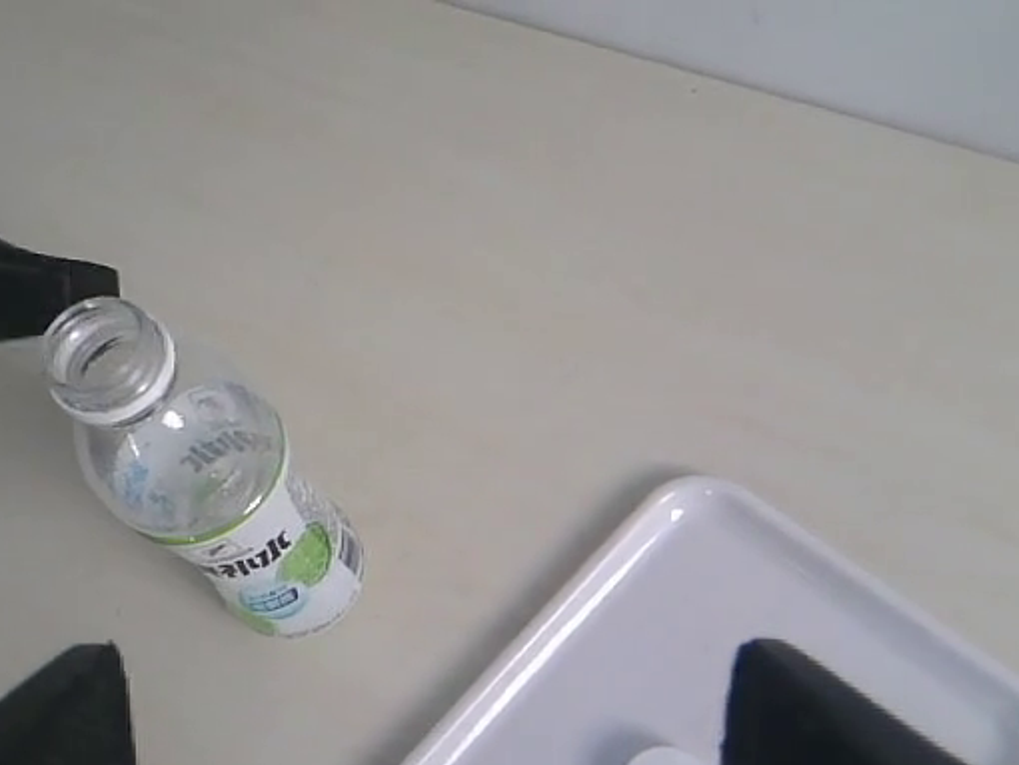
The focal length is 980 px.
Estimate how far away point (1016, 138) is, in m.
0.518
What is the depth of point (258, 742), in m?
0.473
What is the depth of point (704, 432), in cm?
49.6
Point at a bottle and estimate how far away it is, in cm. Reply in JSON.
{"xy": [180, 448], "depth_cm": 34.9}
